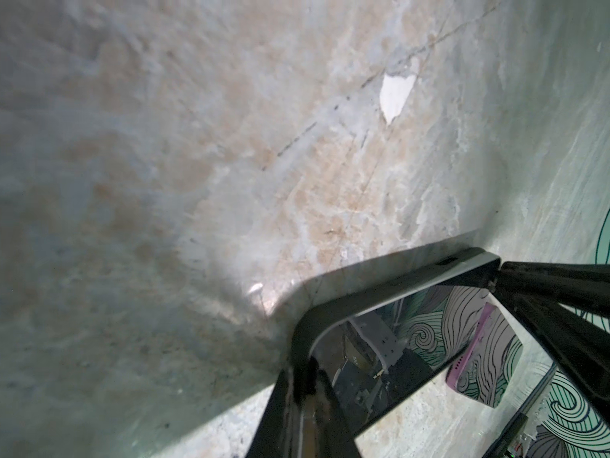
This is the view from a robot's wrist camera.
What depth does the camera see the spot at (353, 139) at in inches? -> 3.6 inches.
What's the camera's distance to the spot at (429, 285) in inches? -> 4.9 inches.
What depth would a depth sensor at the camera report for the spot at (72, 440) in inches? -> 2.5 inches.
